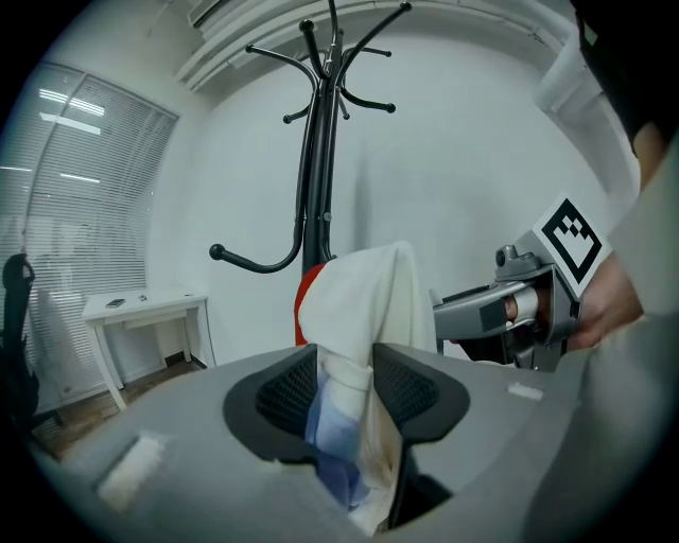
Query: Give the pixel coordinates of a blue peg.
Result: I don't see any blue peg in this image.
Query: How far back from the point at [449, 293] is the point at [357, 173] along the optical axis?
Result: 8.5 cm
Query: How far away from the viewer does the black coat stand at [316, 160] sit?
Result: 19.8 cm
